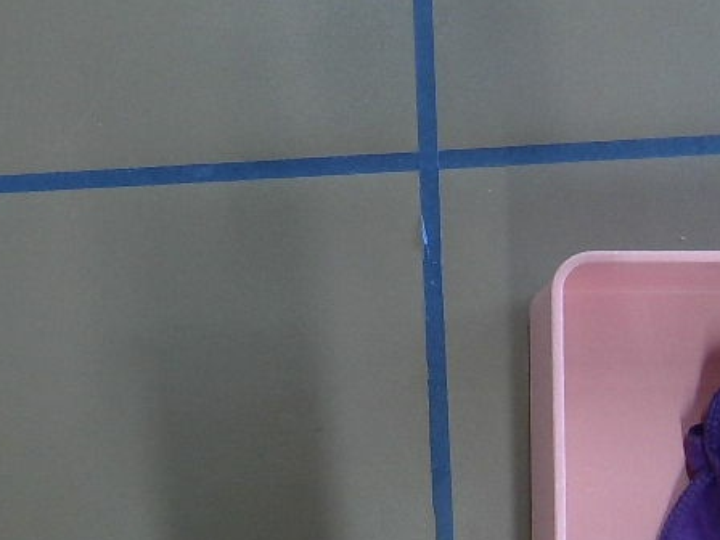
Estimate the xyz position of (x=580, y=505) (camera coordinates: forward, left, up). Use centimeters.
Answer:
(37.8, -11.2, -12.0)

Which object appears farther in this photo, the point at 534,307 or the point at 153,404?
the point at 153,404

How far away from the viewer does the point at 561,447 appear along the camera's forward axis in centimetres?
28.4

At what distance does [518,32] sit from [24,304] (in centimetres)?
30.4

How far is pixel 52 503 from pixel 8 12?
27.4cm

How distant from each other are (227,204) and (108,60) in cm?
10.5

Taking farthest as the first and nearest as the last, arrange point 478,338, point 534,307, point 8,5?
point 8,5 > point 478,338 > point 534,307

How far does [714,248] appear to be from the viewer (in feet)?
1.268

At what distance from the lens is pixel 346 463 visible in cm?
38.9

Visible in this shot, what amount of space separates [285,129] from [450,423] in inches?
7.06

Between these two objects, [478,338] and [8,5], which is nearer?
[478,338]

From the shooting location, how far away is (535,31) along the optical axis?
0.397m

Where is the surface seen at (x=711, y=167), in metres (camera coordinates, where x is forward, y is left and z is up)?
(0.388, -0.180, 0.052)

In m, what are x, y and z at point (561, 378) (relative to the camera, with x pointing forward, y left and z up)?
(0.286, -0.077, -0.042)

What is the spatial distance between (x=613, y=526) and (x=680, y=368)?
87 millimetres

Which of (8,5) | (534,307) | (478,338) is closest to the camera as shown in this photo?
(534,307)

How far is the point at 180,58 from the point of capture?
1.335ft

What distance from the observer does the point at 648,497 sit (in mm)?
376

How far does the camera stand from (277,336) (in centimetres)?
39.5

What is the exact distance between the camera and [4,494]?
0.397 metres

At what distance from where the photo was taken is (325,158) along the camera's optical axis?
1.309ft

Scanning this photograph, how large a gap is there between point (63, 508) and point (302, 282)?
17.9cm
